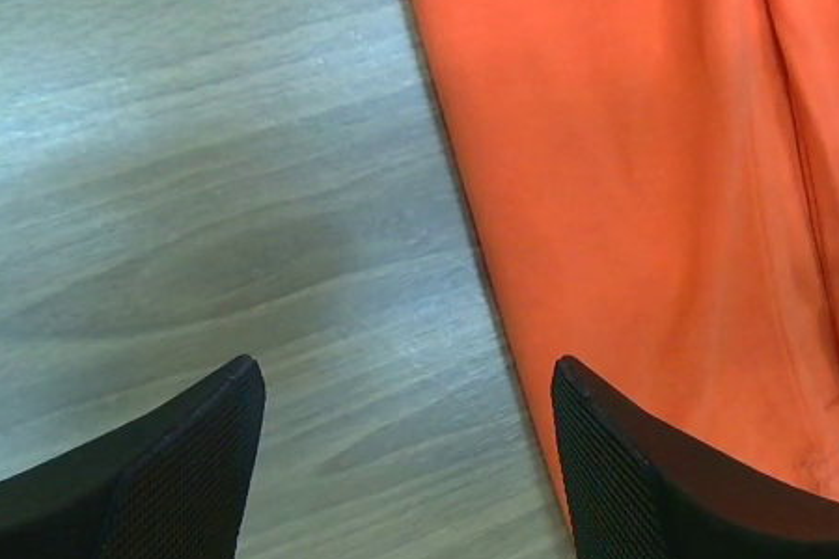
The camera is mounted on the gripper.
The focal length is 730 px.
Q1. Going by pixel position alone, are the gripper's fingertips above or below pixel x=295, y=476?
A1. above

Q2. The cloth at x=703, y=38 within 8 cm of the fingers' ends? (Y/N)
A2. N

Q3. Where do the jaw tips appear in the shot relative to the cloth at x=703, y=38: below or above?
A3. below

